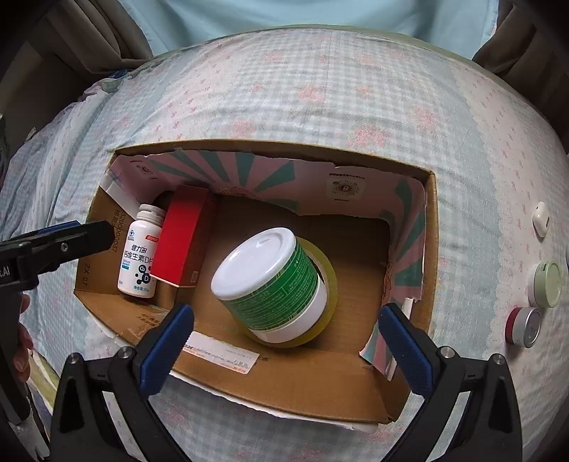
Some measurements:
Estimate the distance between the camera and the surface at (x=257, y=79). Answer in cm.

28.5

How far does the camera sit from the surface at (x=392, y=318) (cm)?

9.3

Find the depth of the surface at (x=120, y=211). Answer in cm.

20.5

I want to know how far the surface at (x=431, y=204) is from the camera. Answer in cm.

11.0

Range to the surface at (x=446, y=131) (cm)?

20.9

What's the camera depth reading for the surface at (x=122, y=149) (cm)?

17.4

